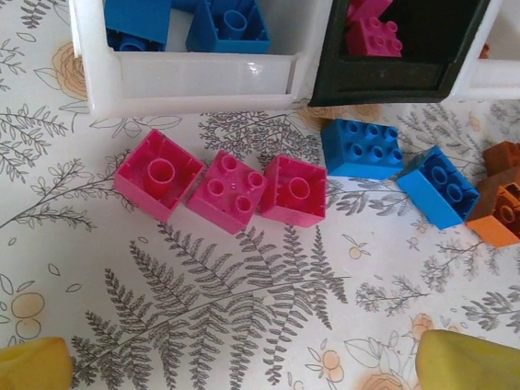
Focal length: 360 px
If one person said the pink lego @ (293, 200) is left of the small magenta-pink lego brick @ (157, 174) and another said the small magenta-pink lego brick @ (157, 174) is left of the pink lego @ (293, 200), which claim would be right, the first claim or the second claim?
Answer: The second claim.
If you were aiming the camera, would you swing it left or right to put the blue lego @ (436, 186) dead centre?
Answer: Right.
If a tool sits on the right side of the small magenta-pink lego brick @ (157, 174) in the camera's view and pushes it sideways, will the small magenta-pink lego brick @ (157, 174) move away from the gripper?
Answer: Yes.
After trading the spots of the pink lego @ (293, 200) and the blue lego @ (436, 186), which way would the pink lego @ (293, 200) have moved in the picture, left or right?
Answer: Right.
